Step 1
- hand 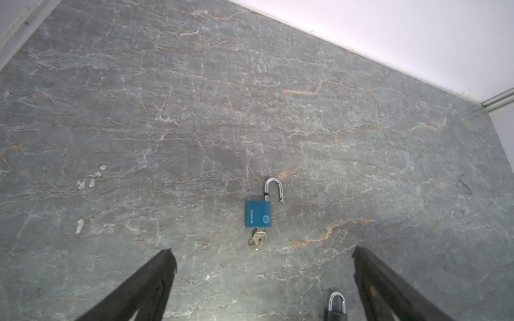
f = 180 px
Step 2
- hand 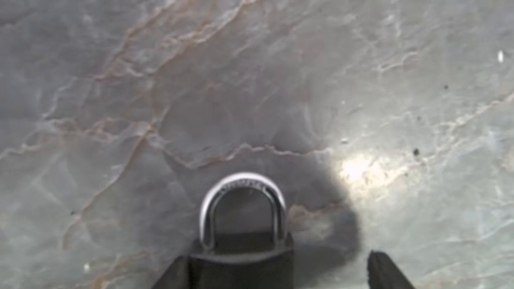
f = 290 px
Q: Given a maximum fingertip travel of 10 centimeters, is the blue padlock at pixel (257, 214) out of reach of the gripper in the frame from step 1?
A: Yes
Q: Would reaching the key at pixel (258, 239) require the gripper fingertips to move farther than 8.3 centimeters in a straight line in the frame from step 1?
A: Yes
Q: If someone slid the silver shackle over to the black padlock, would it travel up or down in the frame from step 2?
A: down
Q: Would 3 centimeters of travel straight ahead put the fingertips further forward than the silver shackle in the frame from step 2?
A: Yes
